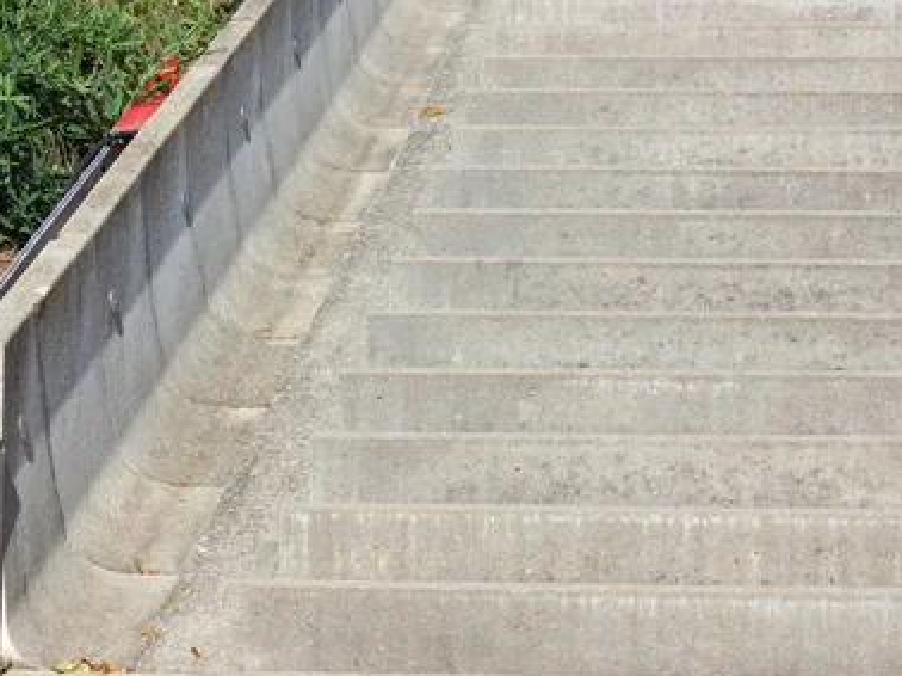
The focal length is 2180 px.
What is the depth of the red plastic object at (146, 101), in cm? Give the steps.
Endpoints: (180, 59), (119, 135)
Actual size ≈ 37.4 cm
Size in pixels = √((180 - 119)² + (135 - 59)²) = 97 px
Depth = focal length · actual size / size in pixels = 2180 · 37.4 / 97 = 840.5 cm
